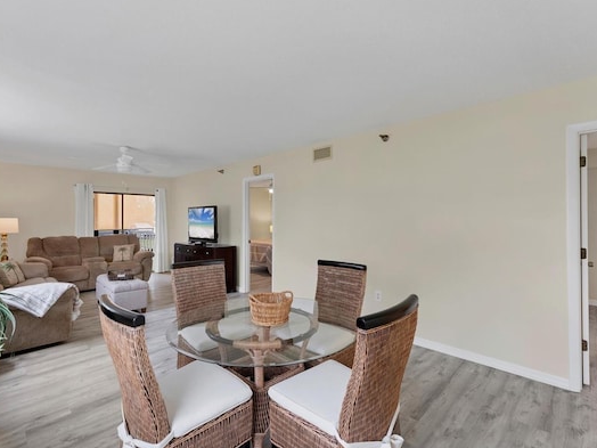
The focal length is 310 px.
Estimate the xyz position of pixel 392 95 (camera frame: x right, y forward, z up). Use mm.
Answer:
(781, 2589, 1076)

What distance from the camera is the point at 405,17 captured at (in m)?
1.58

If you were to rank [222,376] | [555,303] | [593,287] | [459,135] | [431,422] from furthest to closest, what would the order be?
[593,287] > [459,135] > [555,303] > [431,422] > [222,376]

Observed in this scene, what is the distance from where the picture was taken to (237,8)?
1.51 metres

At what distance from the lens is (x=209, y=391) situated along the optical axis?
146 cm

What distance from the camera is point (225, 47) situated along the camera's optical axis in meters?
1.85

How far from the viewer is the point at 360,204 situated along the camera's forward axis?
3.72m

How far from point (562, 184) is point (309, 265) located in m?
2.83

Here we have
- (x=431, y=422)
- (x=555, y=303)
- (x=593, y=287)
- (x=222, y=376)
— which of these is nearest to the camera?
(x=222, y=376)

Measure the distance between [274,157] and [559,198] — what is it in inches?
138

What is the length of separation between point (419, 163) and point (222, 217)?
12.9 feet

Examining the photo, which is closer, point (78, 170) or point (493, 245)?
point (493, 245)

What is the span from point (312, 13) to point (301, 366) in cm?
199

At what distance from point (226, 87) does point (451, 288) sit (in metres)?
2.71

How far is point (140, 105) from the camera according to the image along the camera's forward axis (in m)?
2.78

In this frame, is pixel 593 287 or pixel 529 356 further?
pixel 593 287

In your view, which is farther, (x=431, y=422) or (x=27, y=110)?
(x=27, y=110)

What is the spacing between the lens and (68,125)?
3357 mm

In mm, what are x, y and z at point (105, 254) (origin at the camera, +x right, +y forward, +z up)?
(-3874, 6242, -608)

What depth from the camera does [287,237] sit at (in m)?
4.66

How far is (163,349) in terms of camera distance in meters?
3.09

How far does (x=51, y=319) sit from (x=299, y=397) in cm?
294

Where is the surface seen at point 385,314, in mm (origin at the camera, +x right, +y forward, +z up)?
(307, 1115, -316)
